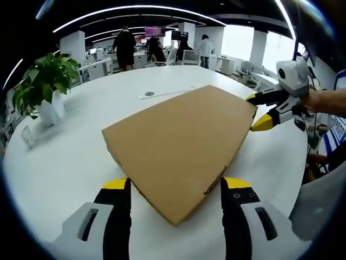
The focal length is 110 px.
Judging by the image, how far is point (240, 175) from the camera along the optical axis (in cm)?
19.6

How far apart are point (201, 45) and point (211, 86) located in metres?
3.568

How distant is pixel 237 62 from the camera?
395.5cm

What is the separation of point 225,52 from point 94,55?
614.5 centimetres

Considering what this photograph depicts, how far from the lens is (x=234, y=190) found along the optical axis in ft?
0.255

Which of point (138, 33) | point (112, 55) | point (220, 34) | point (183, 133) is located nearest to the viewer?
point (183, 133)

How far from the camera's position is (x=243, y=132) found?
15.4 cm

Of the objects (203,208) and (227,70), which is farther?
(227,70)

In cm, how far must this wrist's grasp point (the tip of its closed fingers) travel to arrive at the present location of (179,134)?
4.7

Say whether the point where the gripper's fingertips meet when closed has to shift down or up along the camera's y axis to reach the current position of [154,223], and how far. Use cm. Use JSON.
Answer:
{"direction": "down", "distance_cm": 9.3}

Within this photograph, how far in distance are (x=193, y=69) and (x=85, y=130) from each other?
0.891 meters

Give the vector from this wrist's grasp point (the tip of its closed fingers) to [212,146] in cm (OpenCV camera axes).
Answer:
(4.5, -2.9, 0.7)

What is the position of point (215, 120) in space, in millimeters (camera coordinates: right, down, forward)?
(60, -13, 171)

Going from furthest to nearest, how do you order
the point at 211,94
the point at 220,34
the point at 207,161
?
the point at 220,34
the point at 211,94
the point at 207,161

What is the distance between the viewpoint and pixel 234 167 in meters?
0.213

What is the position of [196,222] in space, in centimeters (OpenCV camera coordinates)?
(3.0, 14.5, 13.3)

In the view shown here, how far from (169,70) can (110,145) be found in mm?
808

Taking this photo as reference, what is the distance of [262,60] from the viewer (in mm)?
2974

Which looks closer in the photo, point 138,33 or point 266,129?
point 266,129

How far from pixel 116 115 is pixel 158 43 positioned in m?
2.665

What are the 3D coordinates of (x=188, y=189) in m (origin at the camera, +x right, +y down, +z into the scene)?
(0.010, 0.054, 0.092)

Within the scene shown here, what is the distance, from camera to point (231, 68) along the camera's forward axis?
13.024 feet

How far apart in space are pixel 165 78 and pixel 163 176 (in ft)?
2.072

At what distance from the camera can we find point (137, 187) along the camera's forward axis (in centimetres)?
9.1

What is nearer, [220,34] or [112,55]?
[112,55]

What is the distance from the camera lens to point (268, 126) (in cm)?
16.4

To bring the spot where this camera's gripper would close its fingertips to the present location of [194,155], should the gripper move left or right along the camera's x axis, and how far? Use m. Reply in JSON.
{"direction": "right", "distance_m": 0.022}
